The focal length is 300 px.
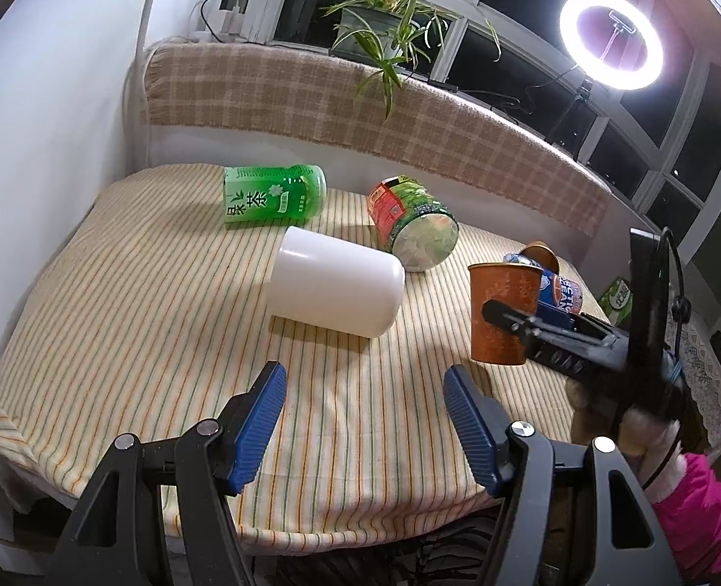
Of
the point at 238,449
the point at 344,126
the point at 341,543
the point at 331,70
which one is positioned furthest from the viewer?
the point at 344,126

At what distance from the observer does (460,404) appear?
0.095m

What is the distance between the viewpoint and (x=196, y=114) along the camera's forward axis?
352 mm

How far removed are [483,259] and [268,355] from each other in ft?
1.135

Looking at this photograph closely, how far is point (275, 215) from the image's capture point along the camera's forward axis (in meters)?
0.323

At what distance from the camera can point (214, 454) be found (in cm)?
6.3

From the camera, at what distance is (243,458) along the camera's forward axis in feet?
0.215

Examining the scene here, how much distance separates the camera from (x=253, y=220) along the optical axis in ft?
1.091

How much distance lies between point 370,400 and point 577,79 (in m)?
1.593

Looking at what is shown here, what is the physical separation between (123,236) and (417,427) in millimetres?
348

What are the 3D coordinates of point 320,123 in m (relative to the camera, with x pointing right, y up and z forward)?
(-0.059, 0.250, 0.393)

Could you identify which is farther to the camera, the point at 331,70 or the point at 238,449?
the point at 331,70

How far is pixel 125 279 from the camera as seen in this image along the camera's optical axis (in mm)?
219

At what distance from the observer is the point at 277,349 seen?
22.8cm

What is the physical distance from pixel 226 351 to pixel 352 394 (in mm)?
101

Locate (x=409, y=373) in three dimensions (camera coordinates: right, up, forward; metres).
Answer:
(0.042, -0.068, 0.249)

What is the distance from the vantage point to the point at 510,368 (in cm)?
28.7

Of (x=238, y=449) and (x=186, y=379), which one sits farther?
(x=186, y=379)

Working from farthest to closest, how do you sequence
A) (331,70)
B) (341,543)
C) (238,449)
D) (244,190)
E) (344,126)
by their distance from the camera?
(344,126)
(331,70)
(244,190)
(341,543)
(238,449)

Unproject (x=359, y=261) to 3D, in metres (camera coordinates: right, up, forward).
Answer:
(-0.001, 0.023, 0.220)

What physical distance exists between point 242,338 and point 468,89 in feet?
4.232

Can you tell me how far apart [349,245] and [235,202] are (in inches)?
5.78

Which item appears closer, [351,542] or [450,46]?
[351,542]
